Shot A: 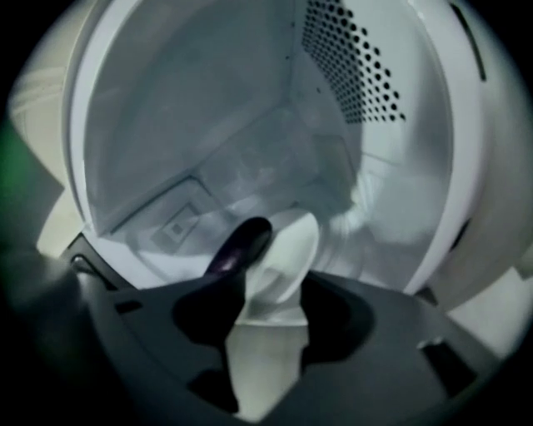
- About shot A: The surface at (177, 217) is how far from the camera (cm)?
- About 23.5 cm
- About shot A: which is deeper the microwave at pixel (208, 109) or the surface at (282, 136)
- The surface at (282, 136)
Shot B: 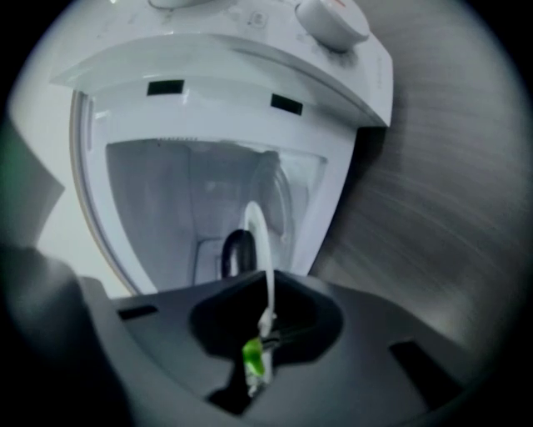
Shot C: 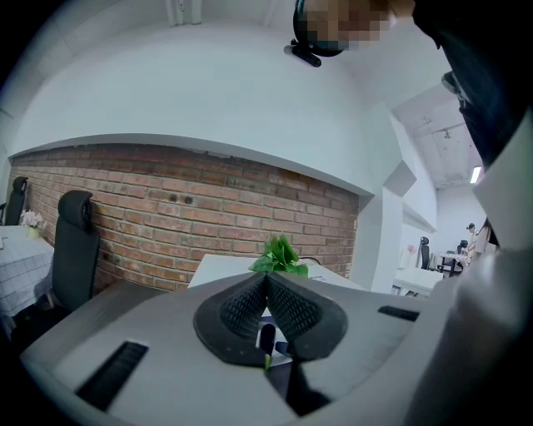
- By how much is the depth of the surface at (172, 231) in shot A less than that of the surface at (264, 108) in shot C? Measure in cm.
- 25.5 cm
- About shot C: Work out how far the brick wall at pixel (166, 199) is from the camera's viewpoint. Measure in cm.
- About 46.4 cm
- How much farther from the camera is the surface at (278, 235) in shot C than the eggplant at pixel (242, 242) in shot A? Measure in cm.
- 48.7 cm
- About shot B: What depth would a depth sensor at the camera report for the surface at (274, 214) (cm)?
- About 21.4 cm
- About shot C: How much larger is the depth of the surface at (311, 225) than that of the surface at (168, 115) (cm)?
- About 32.3 cm
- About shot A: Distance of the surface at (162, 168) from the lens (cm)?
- About 16.2 cm
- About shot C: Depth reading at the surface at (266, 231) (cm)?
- About 59.4 cm
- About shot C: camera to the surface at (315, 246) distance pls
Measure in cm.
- About 67.7 cm
